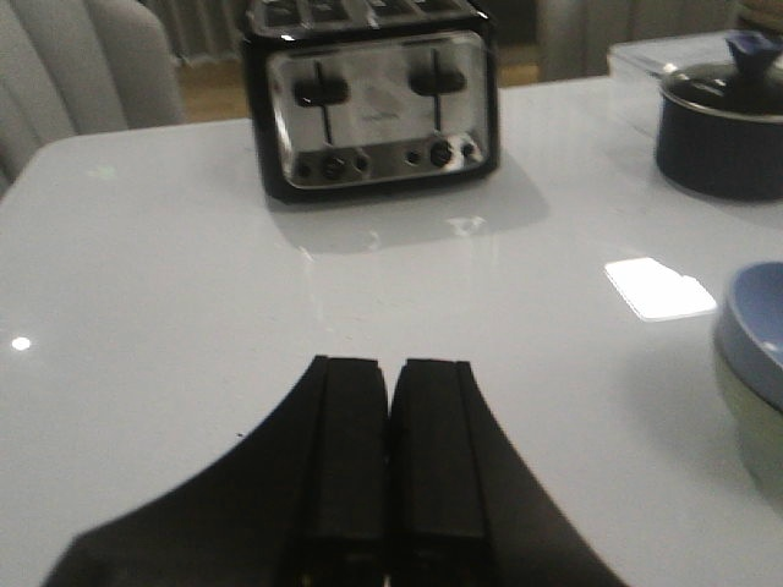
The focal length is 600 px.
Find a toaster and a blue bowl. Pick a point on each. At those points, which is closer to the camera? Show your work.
Toaster: pixel (373, 92), depth ≈ 59.6 cm
Blue bowl: pixel (749, 333), depth ≈ 32.1 cm
Compare the depths: 32.1 < 59.6
Closer to the camera: blue bowl
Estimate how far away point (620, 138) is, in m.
0.76
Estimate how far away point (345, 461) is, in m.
0.09
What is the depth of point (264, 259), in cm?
57.7
